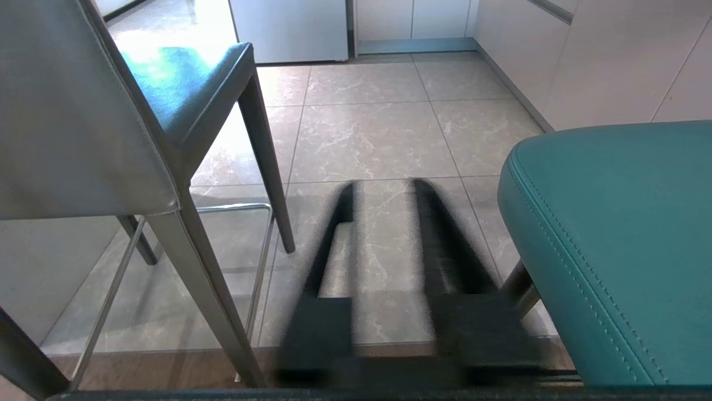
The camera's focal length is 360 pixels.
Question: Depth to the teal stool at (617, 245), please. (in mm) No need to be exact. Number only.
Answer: 214

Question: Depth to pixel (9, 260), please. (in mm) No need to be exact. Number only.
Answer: 760

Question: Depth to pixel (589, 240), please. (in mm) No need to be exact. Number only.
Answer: 223

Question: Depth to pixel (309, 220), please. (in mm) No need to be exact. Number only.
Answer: 1126

